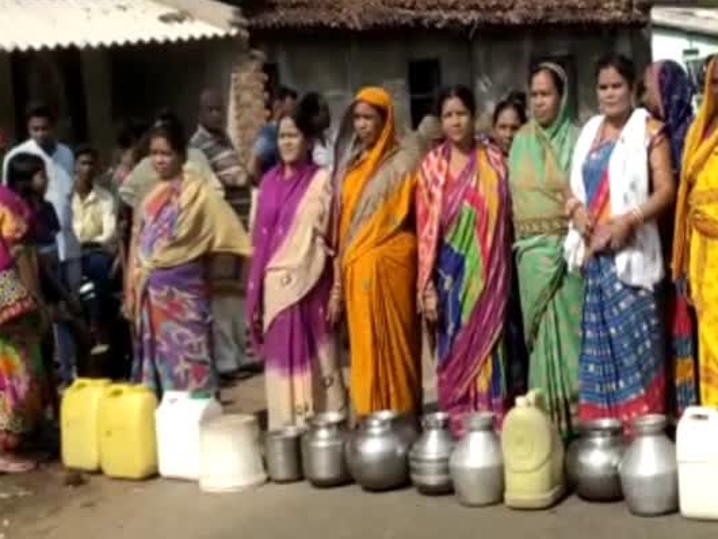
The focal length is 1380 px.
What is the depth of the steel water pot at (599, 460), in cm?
529.3
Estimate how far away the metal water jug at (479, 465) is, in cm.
541.4
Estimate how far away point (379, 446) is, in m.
5.688
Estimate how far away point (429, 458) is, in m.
5.566
